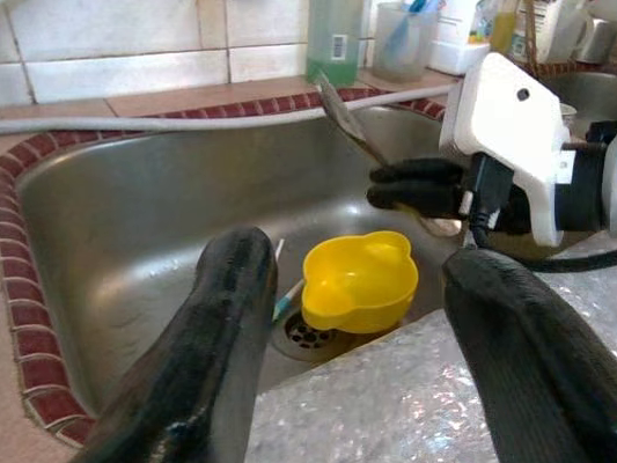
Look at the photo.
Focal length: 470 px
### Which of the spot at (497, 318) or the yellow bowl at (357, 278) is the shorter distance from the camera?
The spot at (497, 318) is in front.

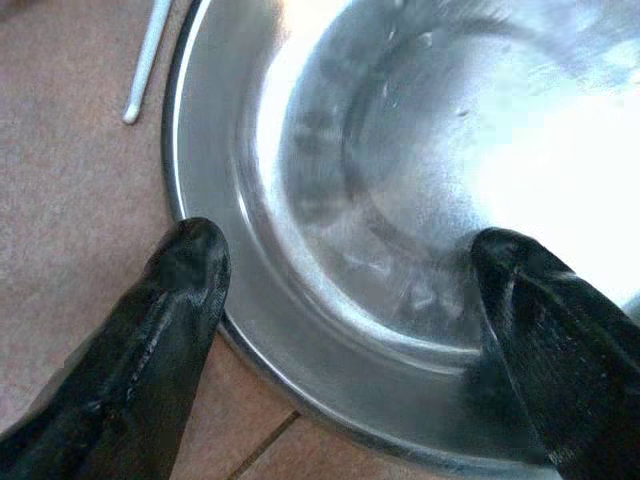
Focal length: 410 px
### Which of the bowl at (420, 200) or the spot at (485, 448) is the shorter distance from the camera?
The spot at (485, 448) is in front.

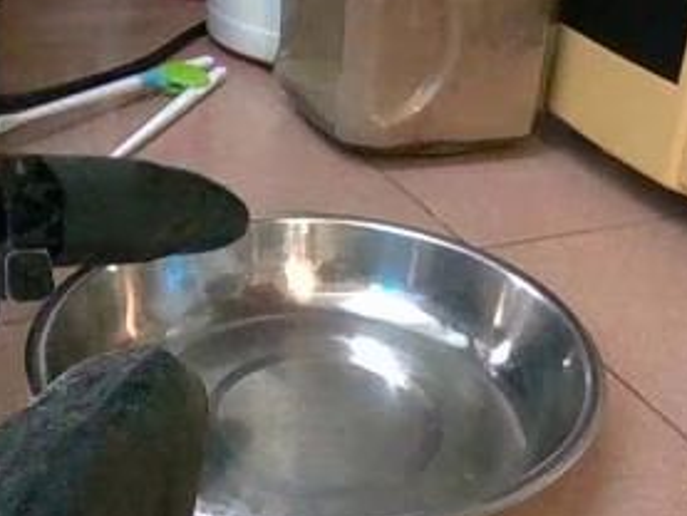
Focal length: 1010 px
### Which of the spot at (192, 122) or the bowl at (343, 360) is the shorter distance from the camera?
The bowl at (343, 360) is in front.

